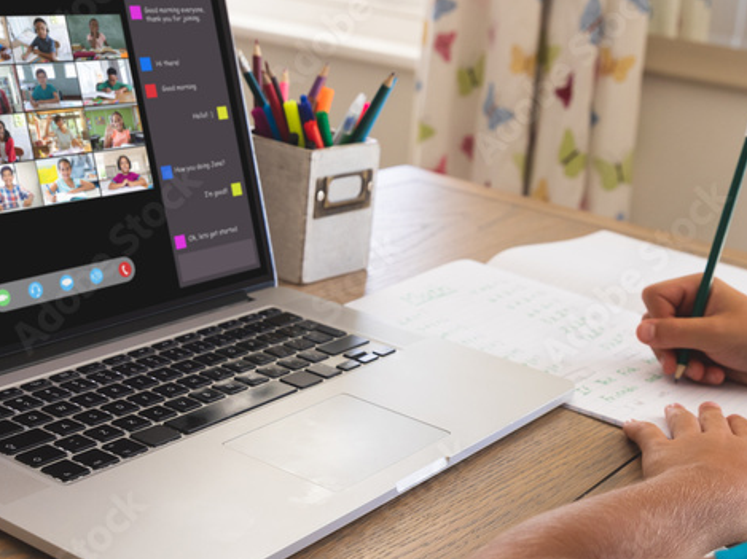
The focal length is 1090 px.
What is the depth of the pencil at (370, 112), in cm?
101.0
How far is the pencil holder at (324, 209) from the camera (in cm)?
98.0
